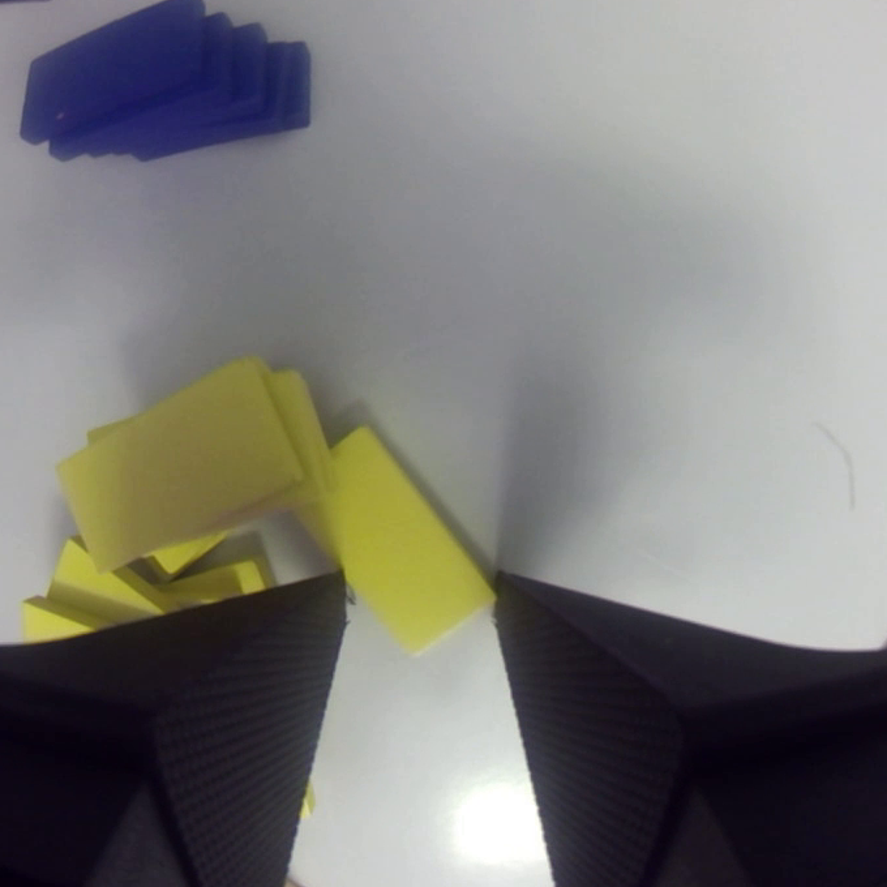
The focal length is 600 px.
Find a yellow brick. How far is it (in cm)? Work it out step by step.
Location: (401, 540)
Endpoints: (328, 466), (456, 628)
Apparent size = sqrt((456 - 328)^2 + (628 - 466)^2) = 206 px
Physical size ≈ 4.0 cm
Distance = focal length * physical size / apparent size = 600 * 4.0 / 206 = 11.7 cm
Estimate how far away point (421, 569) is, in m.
0.111
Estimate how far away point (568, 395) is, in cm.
11.3
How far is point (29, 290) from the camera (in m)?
0.121
